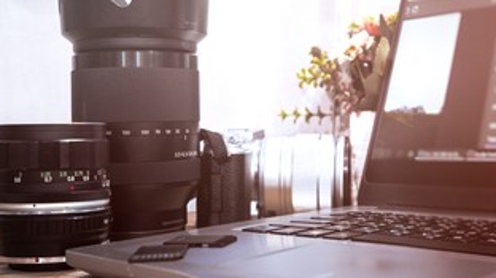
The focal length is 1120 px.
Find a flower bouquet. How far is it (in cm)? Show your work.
Position in the image: (348, 72)
Opposite edges: (296, 121), (396, 15)
Size in the image = √((396 − 296)² + (121 − 15)²) = 146 px
True size ≈ 11.3 cm
Depth = focal length × true size ÷ size in the image = 1120 × 11.3 ÷ 146 = 86.7 cm
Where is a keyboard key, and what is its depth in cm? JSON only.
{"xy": [447, 247], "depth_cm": 53.7}
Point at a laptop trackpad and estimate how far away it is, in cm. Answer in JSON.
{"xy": [363, 272], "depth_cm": 48.7}
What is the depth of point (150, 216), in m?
0.681
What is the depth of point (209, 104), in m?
0.963
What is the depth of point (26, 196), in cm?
58.8
